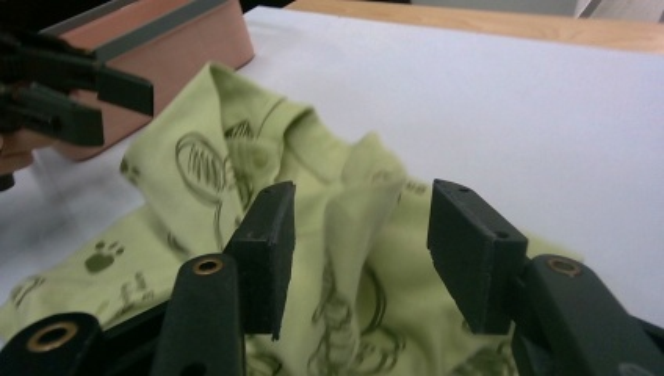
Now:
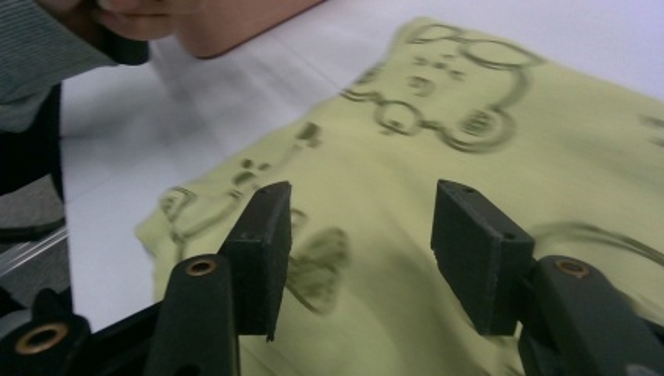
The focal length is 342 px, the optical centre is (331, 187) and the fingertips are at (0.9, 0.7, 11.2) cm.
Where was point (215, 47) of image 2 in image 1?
[87, 151]
